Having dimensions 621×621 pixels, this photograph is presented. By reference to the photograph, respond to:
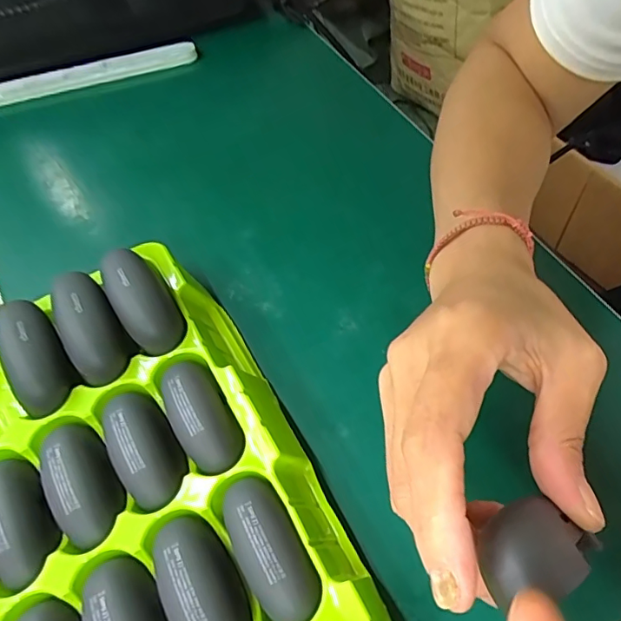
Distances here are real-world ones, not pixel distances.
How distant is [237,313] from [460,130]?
0.548 ft

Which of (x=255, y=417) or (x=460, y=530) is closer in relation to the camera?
(x=460, y=530)

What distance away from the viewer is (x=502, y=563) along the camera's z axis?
11.9 cm

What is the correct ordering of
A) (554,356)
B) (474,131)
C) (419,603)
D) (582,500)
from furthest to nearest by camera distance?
(474,131) > (419,603) > (554,356) > (582,500)

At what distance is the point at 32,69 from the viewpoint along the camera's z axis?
511mm

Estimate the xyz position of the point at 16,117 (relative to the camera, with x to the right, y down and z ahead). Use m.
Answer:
(-0.233, -0.150, 0.505)

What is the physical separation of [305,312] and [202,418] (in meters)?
0.10

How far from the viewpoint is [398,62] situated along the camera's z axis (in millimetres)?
1315

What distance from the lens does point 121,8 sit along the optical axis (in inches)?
19.58

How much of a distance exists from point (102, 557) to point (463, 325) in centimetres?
18.3

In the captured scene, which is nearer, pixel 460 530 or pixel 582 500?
pixel 460 530

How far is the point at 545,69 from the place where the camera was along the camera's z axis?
0.31m

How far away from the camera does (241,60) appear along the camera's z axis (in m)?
0.51

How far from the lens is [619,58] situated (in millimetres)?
269

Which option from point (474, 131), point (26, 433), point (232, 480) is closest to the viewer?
point (232, 480)

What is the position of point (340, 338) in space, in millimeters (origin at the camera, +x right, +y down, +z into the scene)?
(20, 18, 293)

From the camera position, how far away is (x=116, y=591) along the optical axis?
0.666ft

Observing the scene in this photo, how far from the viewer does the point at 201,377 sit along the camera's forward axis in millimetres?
267

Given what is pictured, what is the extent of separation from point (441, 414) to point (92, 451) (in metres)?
0.19

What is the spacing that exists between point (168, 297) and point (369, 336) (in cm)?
10.8

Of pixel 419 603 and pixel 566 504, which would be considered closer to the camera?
pixel 566 504

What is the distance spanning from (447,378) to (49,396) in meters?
0.21

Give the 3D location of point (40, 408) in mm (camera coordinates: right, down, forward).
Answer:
(-127, 52, 269)
